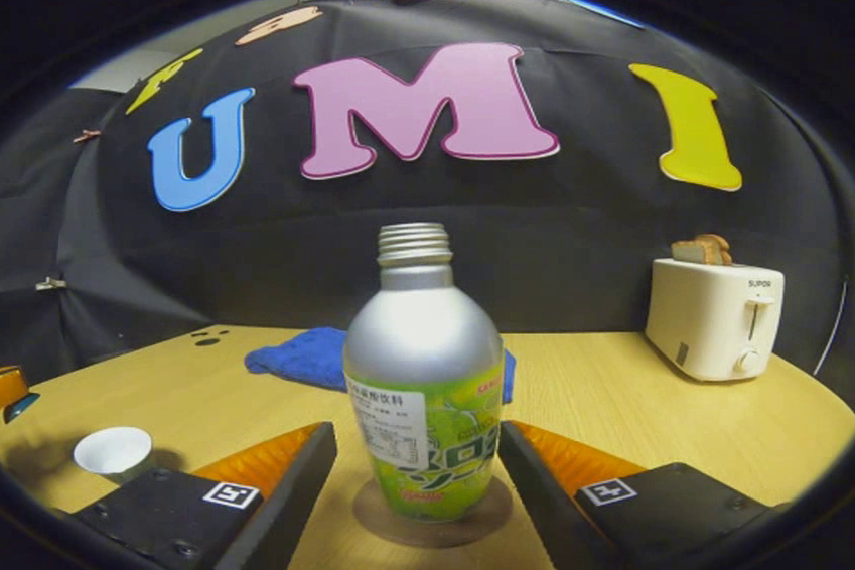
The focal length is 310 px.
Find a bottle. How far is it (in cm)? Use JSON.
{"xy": [424, 342], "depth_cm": 9.5}
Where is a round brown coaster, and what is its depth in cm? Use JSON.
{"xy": [419, 534], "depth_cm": 12.3}
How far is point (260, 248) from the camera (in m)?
0.46
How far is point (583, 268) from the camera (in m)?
0.38
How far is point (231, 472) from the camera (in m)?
0.08
